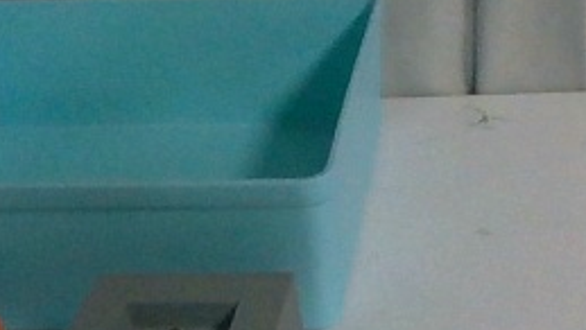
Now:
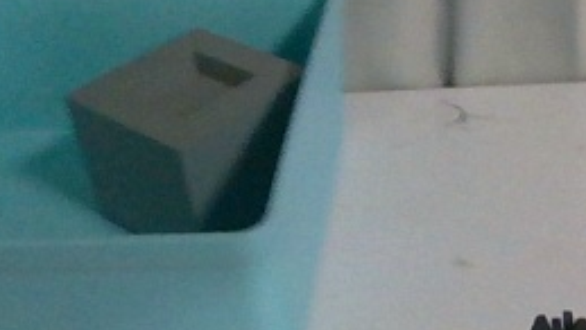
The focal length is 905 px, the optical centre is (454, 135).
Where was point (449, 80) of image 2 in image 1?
[473, 88]
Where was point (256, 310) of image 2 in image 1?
[317, 246]
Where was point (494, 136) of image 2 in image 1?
[511, 134]
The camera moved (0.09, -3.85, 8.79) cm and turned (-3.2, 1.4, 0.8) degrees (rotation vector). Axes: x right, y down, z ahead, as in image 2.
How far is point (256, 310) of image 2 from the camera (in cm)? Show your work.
Same point in image 1: (317, 246)
Lens distortion: small
With the camera's turn undone = (317, 246) rotated by (3.2, -1.4, -0.8) degrees = (296, 197)
Disparity in y = 197 - 310 = -113 px
Pixels from centre = 197 - 135 = 62 px
Depth = (focal length * move down - pixels from centre * move ahead) / disparity = (905 * (-3.85) - 62 * 8.79) / (-113) = (-3484.25 - 544.98) / (-113) = -4029.23 / (-113) = 35.7 cm
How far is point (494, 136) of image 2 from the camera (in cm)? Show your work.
Same point in image 1: (511, 134)
Lens distortion: small
With the camera's turn undone = (511, 134) rotated by (3.2, -1.4, -0.8) degrees = (489, 83)
Disparity in y = 83 - 136 = -53 px
Pixels from centre = 83 - 135 = -52 px
Depth = (focal length * move down - pixels from centre * move ahead) / disparity = (905 * (-3.85) - (-52) * 8.79) / (-53) = (-3484.25 - (-457.08)) / (-53) = -3027.17 / (-53) = 57.1 cm
